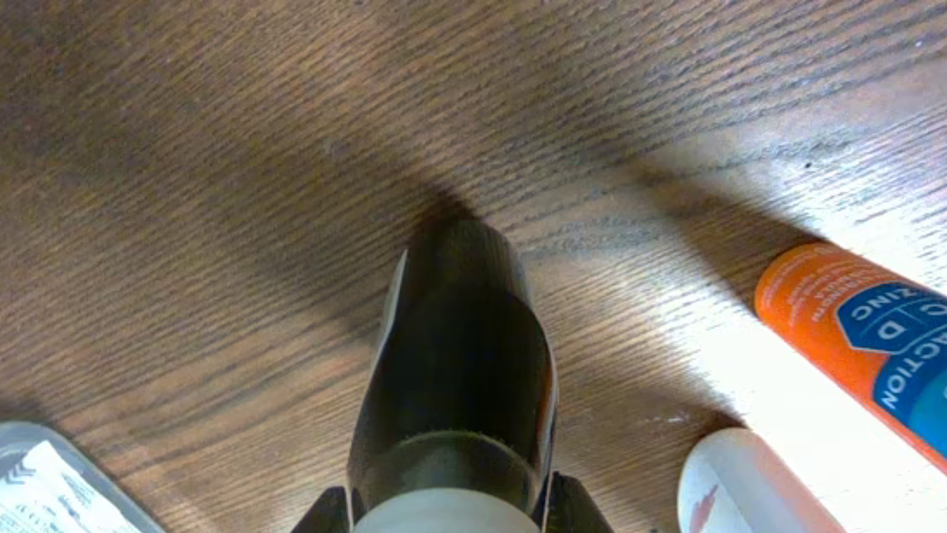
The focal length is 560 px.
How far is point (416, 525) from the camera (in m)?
0.071
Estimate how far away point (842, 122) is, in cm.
13.8
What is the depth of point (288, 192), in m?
0.152
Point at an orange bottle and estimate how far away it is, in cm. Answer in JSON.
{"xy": [887, 336], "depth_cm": 11.2}
